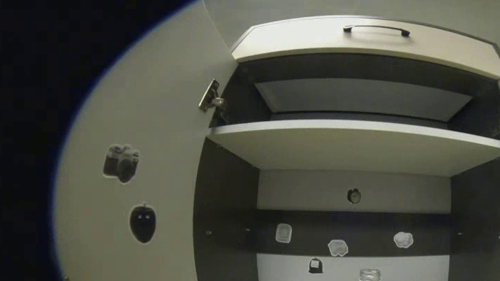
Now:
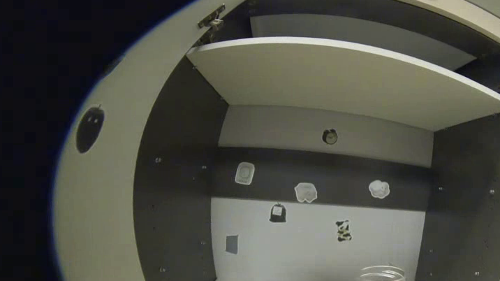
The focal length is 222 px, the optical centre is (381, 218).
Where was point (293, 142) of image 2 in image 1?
[322, 203]
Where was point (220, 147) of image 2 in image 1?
[259, 210]
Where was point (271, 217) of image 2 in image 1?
[310, 269]
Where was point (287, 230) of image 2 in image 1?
[324, 279]
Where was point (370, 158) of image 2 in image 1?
[392, 212]
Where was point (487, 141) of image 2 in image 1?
[494, 185]
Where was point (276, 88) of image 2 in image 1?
[298, 159]
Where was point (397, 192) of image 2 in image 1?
[420, 241]
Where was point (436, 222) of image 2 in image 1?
[458, 265]
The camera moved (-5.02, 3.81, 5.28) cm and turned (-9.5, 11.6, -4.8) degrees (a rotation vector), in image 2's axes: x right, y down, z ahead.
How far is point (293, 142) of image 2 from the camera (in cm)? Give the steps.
Same point in image 1: (322, 203)
Lens distortion: too large to triangulate
Depth by eye ≈ 39.8 cm
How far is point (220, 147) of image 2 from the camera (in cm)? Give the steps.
Same point in image 1: (259, 210)
Lens distortion: too large to triangulate
Depth by eye ≈ 34.6 cm
